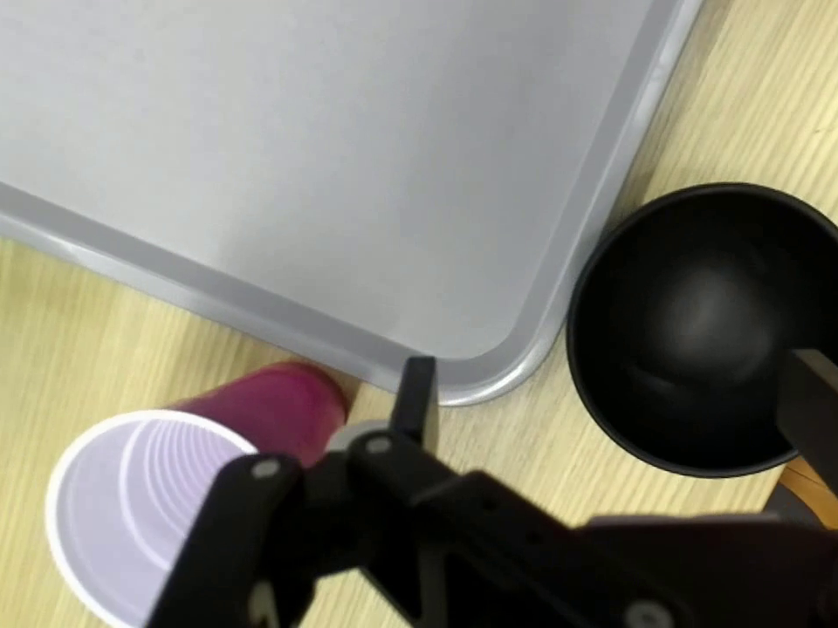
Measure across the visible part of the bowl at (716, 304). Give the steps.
Actual size ≈ 12.1 cm
Edges: (614, 440), (822, 214)
Apparent size = sqrt((822 - 614)^2 + (440 - 214)^2) = 307 px
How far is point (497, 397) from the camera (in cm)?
33.1
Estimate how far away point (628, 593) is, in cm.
7.2
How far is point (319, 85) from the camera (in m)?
0.30
